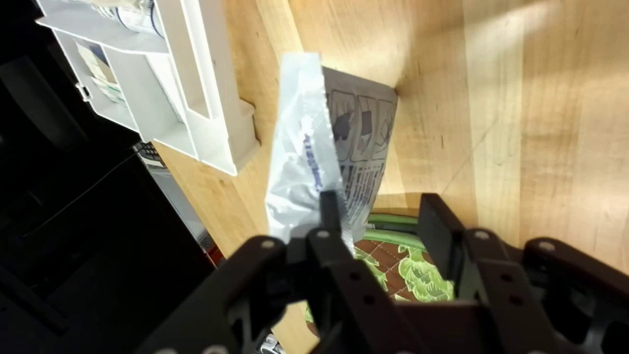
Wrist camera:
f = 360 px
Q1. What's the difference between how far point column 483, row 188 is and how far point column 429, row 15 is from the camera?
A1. Looks like 0.048m.

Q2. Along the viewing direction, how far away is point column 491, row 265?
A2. Point column 491, row 265 sits about 0.102m away.

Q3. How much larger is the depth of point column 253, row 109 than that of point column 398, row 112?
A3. 0.070m behind.

